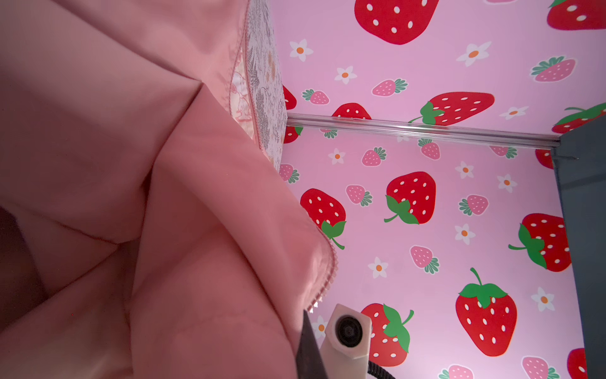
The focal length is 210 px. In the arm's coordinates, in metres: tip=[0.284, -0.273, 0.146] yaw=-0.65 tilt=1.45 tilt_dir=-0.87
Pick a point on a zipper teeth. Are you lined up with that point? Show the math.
Zipper teeth: pixel (327, 280)
Spot straight below the gripper: (86, 295)
Error right in the image ≈ 0.022 m
Error up in the image ≈ -0.001 m
Image right, in the arm's axes = (cos(yaw), sin(yaw)) = (cos(-0.65), sin(-0.65)) = (0.796, -0.605)
Image up, in the arm's axes = (-sin(yaw), cos(yaw)) = (0.605, 0.796)
Move = error right * image right + error up * image up = 0.022 * (0.796, -0.605) + (-0.001) * (0.605, 0.796) = (0.017, -0.014) m
New position = tip + move = (0.284, -0.273) + (0.017, -0.014) = (0.301, -0.287) m
Distance to move = sqrt(0.017^2 + (-0.014)^2) = 0.022 m
Lined up (within 0.02 m)? 0.022 >= 0.02, so no
